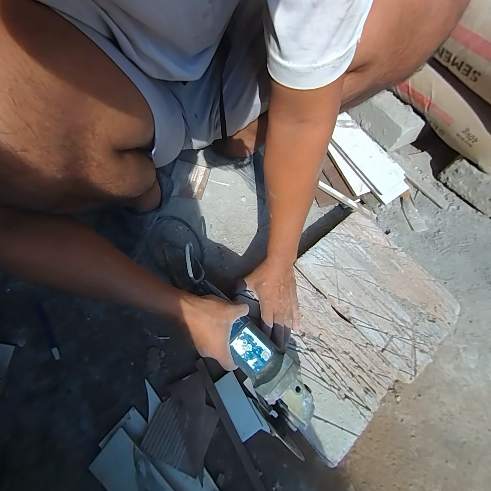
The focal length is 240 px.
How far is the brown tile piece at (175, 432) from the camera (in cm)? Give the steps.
Opposite edges: (190, 374), (189, 490)
Actual span ≈ 21.3 cm
Span in the image = sqrt((190 - 189)^2 + (490 - 374)^2) = 116 px
Depth = focal length * actual span / span in the image = 240 * 21.3 / 116 = 44.1 cm
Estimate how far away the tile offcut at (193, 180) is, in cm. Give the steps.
Opposite edges: (193, 163), (185, 198)
Actual span ≈ 8.9 cm
Span in the image = sqrt((193 - 185)^2 + (198 - 163)^2) = 36 px
Depth = focal length * actual span / span in the image = 240 * 8.9 / 36 = 59.3 cm
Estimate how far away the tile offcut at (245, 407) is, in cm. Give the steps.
Opposite edges: (225, 374), (255, 434)
Actual span ≈ 12.6 cm
Span in the image = sqrt((255 - 225)^2 + (434 - 374)^2) = 67 px
Depth = focal length * actual span / span in the image = 240 * 12.6 / 67 = 45.1 cm
